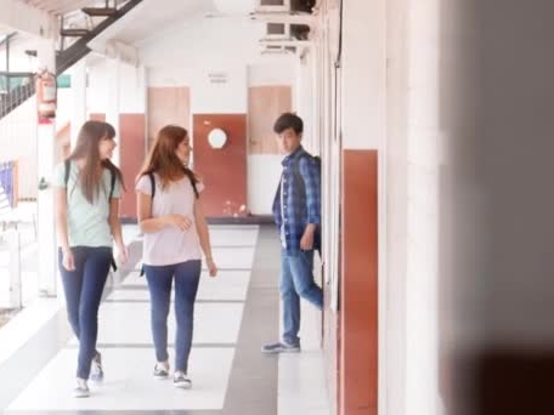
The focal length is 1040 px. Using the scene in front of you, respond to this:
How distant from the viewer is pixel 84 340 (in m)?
5.77

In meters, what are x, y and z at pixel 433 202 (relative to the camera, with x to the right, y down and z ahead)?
(0.25, -0.01, 1.68)

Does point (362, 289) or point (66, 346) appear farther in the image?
point (66, 346)

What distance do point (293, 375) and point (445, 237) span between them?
16.5 feet

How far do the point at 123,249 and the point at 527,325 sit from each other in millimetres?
5256

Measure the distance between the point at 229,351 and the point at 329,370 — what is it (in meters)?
1.45

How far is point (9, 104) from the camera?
977cm

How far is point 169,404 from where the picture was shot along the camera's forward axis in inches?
223

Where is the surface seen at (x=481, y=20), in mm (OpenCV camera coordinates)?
(203, -186, 1040)

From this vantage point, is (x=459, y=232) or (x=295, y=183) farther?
(x=295, y=183)

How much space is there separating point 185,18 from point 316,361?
30.6 feet

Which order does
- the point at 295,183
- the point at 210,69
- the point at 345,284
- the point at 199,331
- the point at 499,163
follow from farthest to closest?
the point at 210,69, the point at 199,331, the point at 295,183, the point at 345,284, the point at 499,163

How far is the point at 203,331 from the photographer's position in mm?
7833

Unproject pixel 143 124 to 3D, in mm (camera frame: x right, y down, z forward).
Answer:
(-1983, -1241, 15442)

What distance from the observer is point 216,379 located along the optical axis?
6276mm

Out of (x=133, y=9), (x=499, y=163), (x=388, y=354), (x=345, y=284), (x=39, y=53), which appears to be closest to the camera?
(x=499, y=163)

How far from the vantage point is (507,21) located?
2.93 feet

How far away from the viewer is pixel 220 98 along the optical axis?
1534 centimetres

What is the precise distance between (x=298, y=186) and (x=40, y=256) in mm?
3765

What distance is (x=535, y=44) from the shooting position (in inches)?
31.7

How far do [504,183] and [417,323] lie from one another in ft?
3.61

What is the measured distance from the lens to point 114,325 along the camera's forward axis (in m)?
8.06

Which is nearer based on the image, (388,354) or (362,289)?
(388,354)
